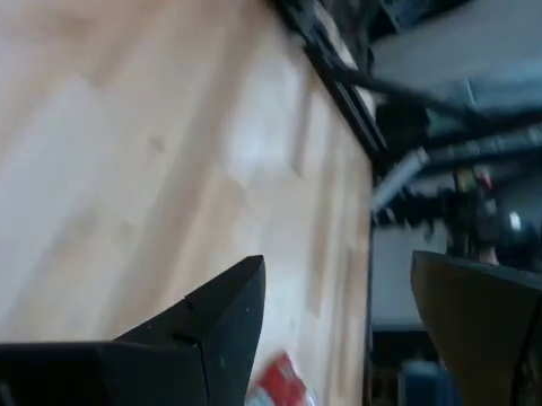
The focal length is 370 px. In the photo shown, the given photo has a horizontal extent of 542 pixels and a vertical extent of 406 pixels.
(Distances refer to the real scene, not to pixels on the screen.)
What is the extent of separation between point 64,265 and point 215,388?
18.7cm

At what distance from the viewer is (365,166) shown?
0.729m

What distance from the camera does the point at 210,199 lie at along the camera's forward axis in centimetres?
33.7

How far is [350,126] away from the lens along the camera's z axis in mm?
689

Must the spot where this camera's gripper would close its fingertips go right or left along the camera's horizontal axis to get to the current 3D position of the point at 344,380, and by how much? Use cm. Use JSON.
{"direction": "right", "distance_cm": 8.0}

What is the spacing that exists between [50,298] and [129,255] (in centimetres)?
5.5

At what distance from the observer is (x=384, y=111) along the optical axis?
2.356 ft

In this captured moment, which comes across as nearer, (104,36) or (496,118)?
(104,36)

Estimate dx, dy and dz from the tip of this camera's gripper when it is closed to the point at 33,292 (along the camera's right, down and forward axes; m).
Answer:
(-0.146, 0.027, 0.096)

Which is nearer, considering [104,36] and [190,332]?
[190,332]

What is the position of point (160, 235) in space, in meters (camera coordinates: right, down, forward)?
(-0.082, 0.024, 0.283)

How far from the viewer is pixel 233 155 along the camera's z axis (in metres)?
0.376

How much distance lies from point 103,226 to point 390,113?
615 mm

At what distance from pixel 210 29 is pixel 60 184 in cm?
23.1

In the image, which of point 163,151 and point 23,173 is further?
point 163,151

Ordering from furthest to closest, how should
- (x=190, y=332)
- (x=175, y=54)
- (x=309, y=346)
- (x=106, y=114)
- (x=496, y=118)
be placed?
(x=496, y=118)
(x=309, y=346)
(x=175, y=54)
(x=106, y=114)
(x=190, y=332)

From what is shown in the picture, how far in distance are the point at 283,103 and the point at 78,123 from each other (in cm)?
29.2

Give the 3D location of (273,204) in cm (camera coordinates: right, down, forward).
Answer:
(0.4, 0.2, 42.3)

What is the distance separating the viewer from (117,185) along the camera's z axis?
26.0cm

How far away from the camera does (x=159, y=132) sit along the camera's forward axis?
0.299 metres

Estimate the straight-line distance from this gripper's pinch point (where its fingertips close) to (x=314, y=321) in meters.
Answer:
0.365

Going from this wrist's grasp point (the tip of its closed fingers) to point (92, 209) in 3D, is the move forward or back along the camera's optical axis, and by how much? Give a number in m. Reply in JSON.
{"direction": "forward", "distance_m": 0.132}

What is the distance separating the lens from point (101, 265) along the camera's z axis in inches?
9.39

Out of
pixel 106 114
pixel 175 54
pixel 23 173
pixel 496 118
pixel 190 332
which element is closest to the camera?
pixel 190 332

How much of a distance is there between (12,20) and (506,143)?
712 millimetres

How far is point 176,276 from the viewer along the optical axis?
0.289 m

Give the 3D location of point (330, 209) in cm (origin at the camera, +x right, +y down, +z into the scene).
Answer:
(9.1, 1.0, 55.3)
